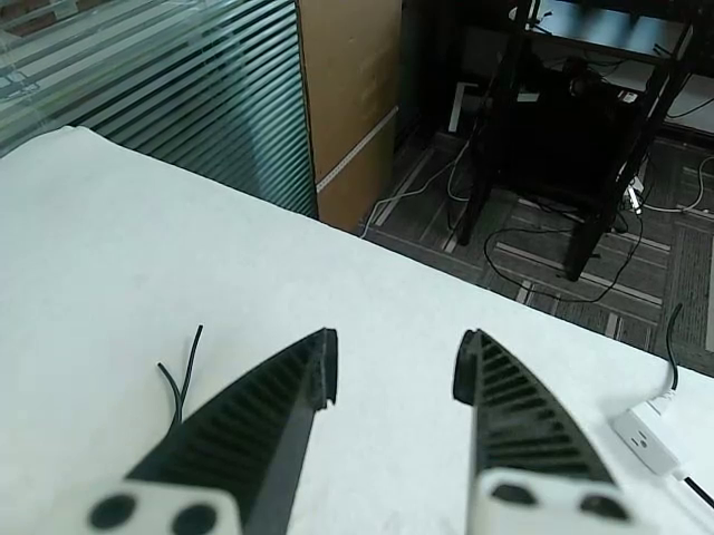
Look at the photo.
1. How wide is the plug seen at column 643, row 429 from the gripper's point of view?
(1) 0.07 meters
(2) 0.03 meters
(2)
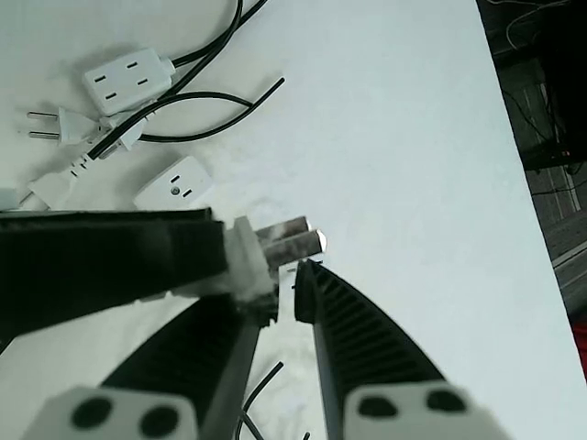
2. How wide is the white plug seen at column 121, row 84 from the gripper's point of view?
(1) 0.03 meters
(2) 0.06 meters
(1)
